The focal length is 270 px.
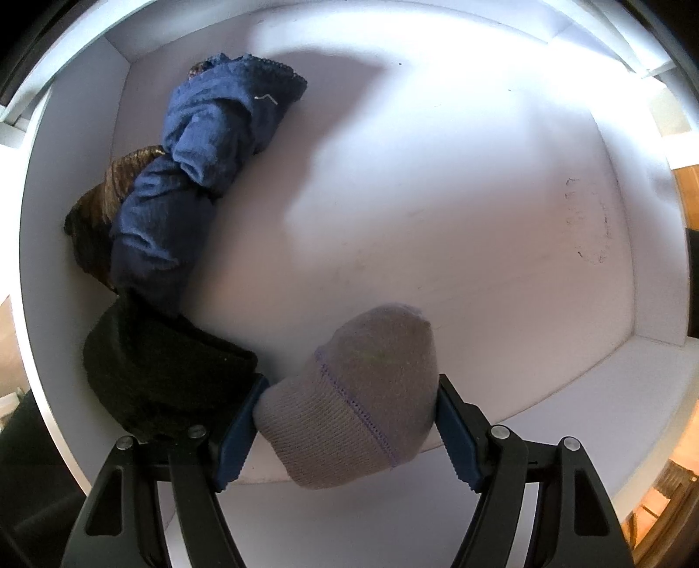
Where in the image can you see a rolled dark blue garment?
(184,184)

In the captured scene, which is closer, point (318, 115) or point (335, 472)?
point (335, 472)

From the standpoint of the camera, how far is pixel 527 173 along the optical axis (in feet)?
0.495

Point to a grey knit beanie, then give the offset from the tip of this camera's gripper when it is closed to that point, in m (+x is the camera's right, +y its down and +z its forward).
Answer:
(363, 393), offset (0.005, -0.002, -0.040)

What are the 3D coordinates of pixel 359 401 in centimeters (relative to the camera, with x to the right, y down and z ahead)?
(0.4, 3.5, 8.9)

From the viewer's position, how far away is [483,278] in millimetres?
159

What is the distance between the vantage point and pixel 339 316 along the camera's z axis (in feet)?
0.519

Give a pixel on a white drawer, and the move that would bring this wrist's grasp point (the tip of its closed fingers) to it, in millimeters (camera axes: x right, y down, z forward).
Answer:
(437, 197), offset (55, -99, 23)

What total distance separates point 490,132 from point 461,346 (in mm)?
155

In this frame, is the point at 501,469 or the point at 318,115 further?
the point at 318,115

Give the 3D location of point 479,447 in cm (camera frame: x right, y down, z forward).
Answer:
(4.0, 4.5, 6.7)

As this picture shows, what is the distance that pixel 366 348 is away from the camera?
9.7 centimetres

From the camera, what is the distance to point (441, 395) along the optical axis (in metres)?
0.100

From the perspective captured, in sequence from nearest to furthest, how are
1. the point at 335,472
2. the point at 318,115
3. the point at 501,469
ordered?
the point at 501,469
the point at 335,472
the point at 318,115

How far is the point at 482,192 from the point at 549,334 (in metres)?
0.119

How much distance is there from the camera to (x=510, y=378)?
0.545 ft

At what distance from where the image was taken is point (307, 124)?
14.6 centimetres

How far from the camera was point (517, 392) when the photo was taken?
167 mm

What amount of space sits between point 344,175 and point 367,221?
3.2cm

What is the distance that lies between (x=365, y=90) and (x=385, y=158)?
0.191ft
